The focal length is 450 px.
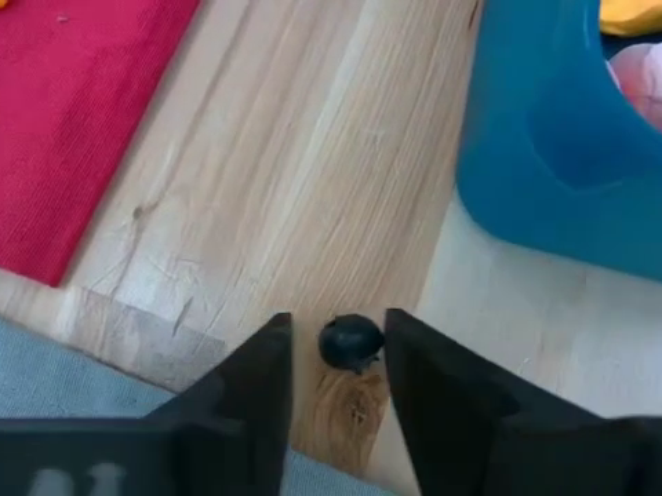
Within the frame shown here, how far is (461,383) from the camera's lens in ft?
0.227

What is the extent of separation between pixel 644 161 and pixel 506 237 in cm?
5.4

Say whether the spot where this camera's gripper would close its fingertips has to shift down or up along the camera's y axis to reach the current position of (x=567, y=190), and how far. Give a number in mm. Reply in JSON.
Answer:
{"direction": "up", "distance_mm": 32}

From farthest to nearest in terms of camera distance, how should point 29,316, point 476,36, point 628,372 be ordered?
1. point 476,36
2. point 628,372
3. point 29,316

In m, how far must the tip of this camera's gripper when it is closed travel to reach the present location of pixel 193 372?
0.039

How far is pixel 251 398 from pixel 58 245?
78 millimetres

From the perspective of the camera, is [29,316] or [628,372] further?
[628,372]

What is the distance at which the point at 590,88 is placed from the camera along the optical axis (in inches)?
3.12

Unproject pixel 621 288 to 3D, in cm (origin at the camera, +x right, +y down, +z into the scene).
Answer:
(8.3, 1.2, 13.4)

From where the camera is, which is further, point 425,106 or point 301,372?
point 425,106

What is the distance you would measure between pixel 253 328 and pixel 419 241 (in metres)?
0.053

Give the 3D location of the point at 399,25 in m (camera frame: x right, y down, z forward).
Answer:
(0.022, -0.072, 0.146)

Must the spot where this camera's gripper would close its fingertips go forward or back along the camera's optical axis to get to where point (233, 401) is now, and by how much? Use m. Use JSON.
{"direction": "back", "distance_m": 0.048}

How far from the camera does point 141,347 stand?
11.2 centimetres

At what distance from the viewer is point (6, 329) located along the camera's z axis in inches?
4.17

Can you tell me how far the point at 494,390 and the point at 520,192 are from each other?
58 millimetres

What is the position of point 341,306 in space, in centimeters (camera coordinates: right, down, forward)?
(0.2, 1.6, 12.3)

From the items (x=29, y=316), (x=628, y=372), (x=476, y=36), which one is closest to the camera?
(x=29, y=316)

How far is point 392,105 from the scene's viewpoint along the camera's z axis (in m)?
0.139

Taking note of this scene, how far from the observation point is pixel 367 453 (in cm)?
11.5

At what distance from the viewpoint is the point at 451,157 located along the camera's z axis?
0.138 m

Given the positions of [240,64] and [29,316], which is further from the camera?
[240,64]

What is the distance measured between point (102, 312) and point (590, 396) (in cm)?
13.3

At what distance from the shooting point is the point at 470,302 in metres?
0.127

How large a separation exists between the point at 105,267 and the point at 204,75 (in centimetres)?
6.4

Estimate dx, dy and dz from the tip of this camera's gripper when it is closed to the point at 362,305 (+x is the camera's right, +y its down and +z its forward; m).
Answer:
(0.007, -0.004, 0.014)

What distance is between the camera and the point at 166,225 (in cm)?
12.0
